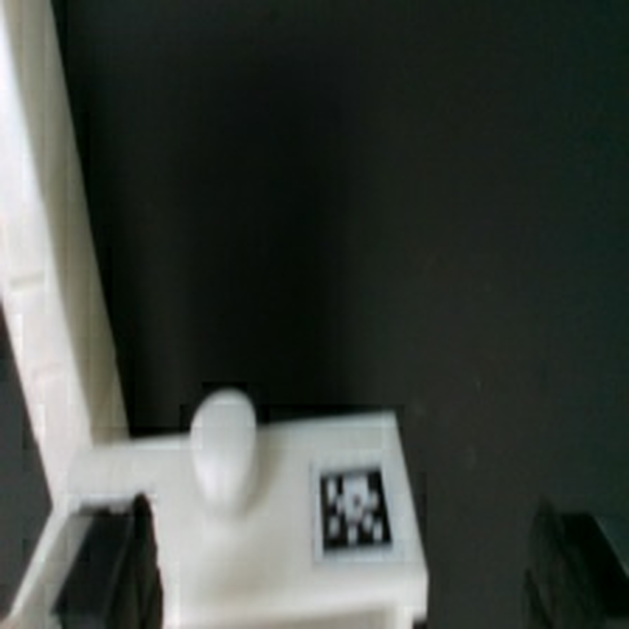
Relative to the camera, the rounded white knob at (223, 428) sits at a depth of 13.0 cm.
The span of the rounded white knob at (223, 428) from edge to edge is 1.8 cm.
